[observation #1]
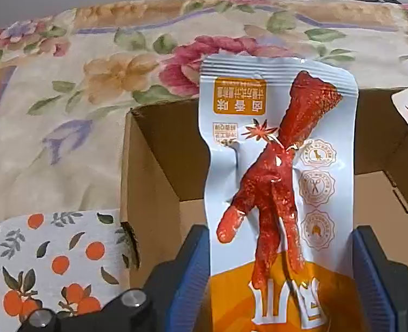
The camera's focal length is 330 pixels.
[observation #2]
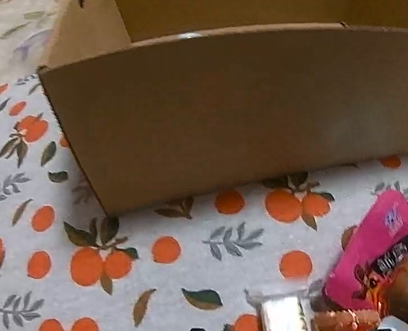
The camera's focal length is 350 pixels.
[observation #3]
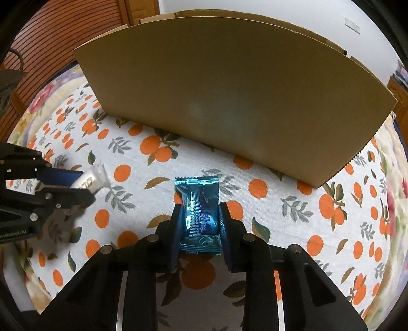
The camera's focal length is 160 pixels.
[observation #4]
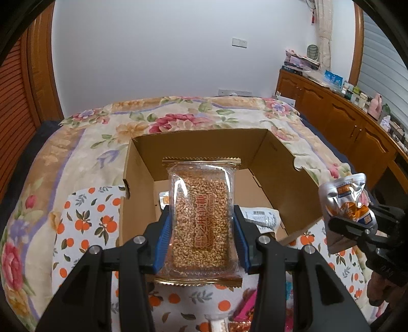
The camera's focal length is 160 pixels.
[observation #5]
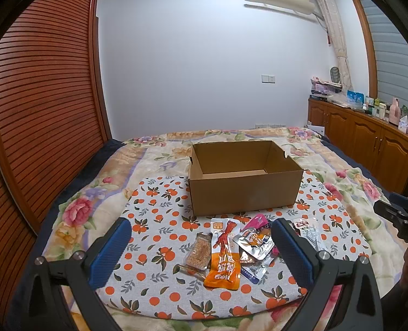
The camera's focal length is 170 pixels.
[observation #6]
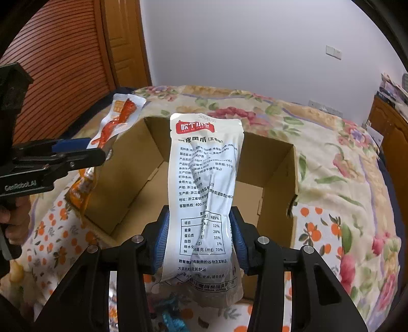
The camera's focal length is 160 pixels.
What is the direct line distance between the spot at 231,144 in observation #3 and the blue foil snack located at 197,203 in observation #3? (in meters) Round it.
0.06 m
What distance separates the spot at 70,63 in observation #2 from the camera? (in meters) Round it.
0.14 m
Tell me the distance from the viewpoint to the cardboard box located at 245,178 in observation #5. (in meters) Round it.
0.38 m
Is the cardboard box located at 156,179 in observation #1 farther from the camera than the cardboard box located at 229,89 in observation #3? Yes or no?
yes
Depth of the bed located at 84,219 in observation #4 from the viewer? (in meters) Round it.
0.26 m
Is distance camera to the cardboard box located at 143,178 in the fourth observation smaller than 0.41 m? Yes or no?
yes
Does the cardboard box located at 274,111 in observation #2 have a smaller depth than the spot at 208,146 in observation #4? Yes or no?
yes
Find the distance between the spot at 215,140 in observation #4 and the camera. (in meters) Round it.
0.33 m
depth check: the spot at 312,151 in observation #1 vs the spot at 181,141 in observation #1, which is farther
the spot at 181,141 in observation #1
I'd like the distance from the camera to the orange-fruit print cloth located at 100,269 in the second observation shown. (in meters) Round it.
0.21 m
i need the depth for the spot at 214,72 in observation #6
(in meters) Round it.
1.38 m
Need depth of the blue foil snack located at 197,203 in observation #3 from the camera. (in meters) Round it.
0.12 m
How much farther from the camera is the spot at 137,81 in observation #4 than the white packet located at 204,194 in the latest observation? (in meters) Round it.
1.15 m
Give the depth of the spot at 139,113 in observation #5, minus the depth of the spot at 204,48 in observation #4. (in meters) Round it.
0.61 m
